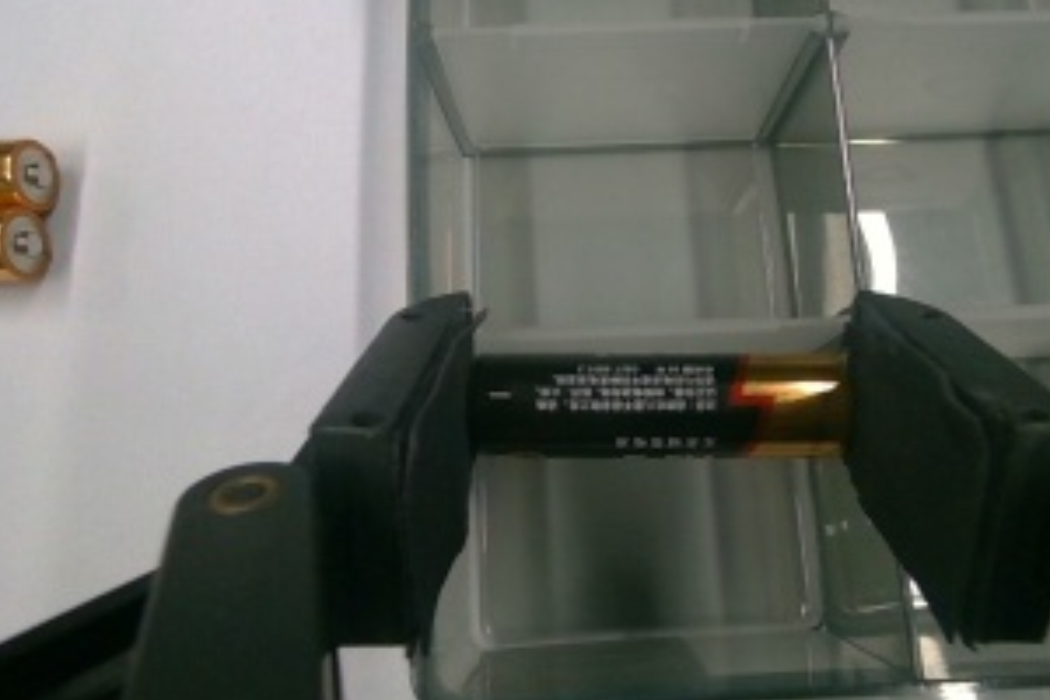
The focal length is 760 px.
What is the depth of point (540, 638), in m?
0.135
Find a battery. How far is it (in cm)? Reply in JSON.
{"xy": [659, 404], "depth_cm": 8.7}
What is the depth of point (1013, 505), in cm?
6.1
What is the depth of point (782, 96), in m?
0.137
